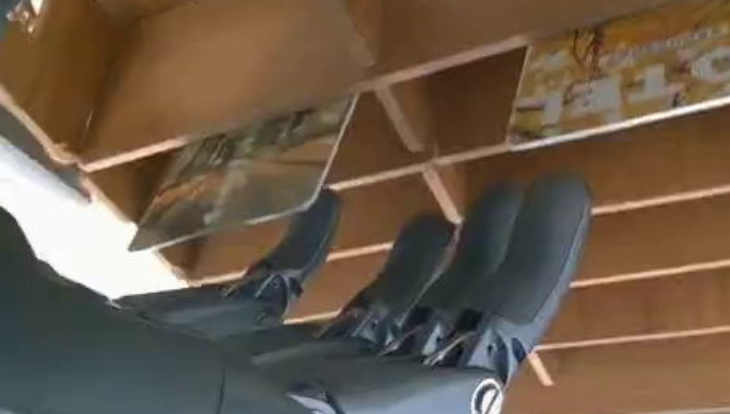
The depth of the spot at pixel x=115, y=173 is 21 centimeters.
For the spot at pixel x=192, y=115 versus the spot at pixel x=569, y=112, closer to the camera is the spot at pixel x=569, y=112.
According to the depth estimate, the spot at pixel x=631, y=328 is 19 centimeters from the camera.
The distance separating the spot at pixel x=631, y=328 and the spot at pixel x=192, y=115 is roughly 13 centimeters.
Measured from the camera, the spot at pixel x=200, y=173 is 17 centimeters away.
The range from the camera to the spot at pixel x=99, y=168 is 20 centimeters.
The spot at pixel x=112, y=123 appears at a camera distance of 20 centimeters.
